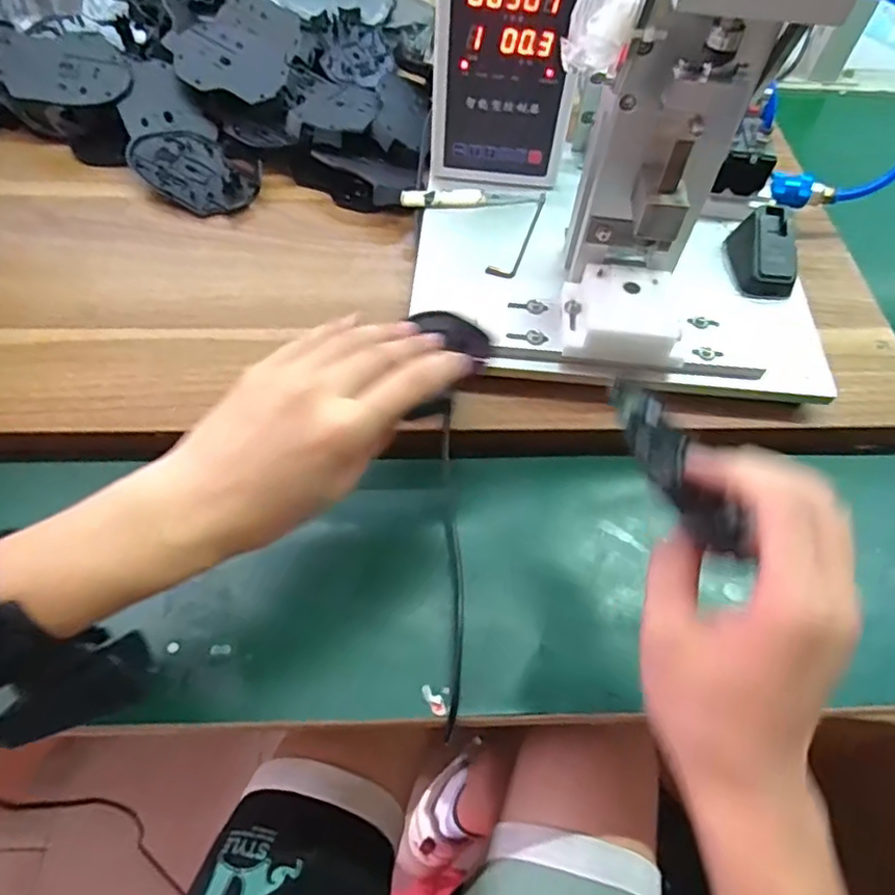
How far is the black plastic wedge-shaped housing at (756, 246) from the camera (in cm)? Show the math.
Edge pixels: (762, 205), (762, 299)
Physical size parallel to the image plane ≈ 7.2 cm
Size in the image = 299 - 205 = 94 px
Focal length ≈ 640 px
Depth = focal length * physical size / size in the image = 640 * 7.2 / 94 = 49.0 cm
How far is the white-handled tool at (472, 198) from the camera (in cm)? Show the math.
Edge pixels: (399, 198), (545, 198)
Physical size parallel to the image plane ≈ 12.2 cm
Size in the image = 545 - 399 = 146 px
Depth = focal length * physical size / size in the image = 640 * 12.2 / 146 = 53.5 cm
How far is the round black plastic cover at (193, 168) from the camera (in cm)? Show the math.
Edge pixels: (130, 140), (253, 201)
Physical size parallel to the image plane ≈ 12.1 cm
Size in the image = sqrt((253 - 130)^2 + (201 - 140)^2) = 137 px
Depth = focal length * physical size / size in the image = 640 * 12.1 / 137 = 56.5 cm
